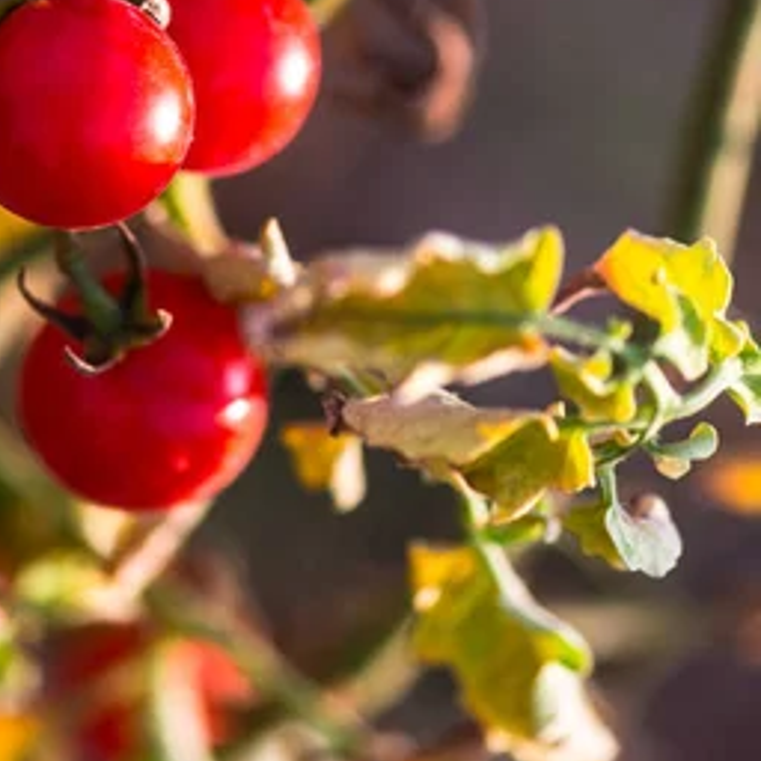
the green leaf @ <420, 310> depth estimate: 0.32 m
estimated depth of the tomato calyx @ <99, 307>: 0.33 m
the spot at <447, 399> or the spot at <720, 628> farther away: the spot at <720, 628>
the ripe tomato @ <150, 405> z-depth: 0.33 m
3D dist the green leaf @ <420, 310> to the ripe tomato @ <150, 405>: 0.03 m
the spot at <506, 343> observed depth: 0.31 m
